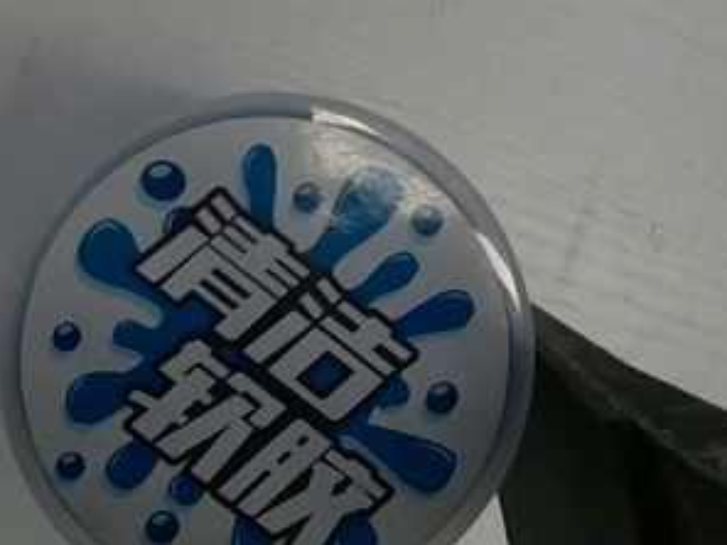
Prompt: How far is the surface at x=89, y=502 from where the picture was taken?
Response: 4.4 in

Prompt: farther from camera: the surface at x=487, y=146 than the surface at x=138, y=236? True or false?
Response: true

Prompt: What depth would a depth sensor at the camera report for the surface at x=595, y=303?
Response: 7.7 in

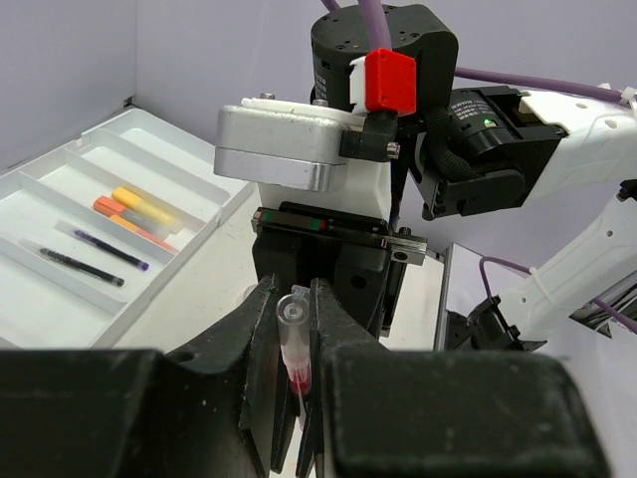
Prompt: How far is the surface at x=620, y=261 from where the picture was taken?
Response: 15.5 in

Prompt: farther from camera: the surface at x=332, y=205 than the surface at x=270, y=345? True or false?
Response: true

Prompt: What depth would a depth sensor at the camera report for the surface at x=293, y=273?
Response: 6.7 in

